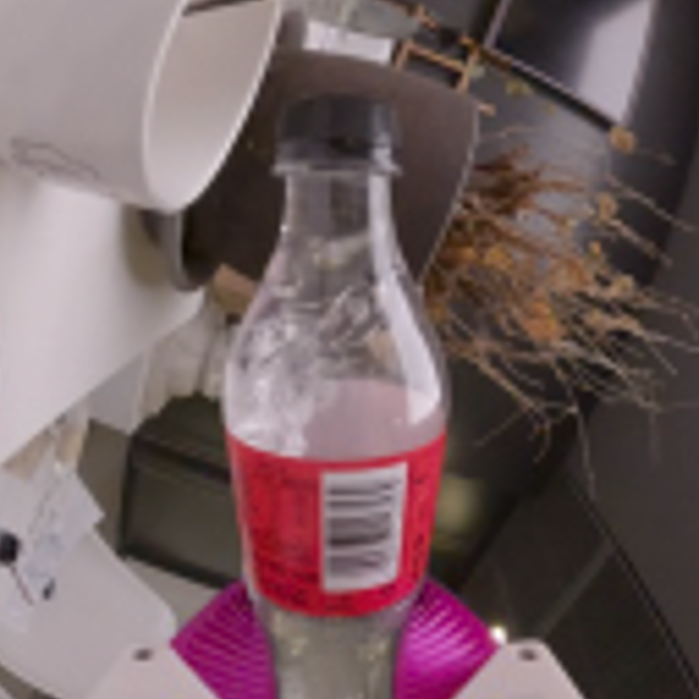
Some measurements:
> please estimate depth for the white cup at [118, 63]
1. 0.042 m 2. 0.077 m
2
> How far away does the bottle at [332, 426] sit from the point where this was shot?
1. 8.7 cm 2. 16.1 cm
1
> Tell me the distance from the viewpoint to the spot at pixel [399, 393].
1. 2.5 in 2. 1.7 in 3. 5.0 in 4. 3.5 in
4
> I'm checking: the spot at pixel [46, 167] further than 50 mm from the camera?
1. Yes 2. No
1
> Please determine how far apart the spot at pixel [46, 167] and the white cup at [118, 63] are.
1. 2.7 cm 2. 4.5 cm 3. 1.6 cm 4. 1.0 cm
2
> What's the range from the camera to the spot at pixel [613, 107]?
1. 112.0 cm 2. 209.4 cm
2
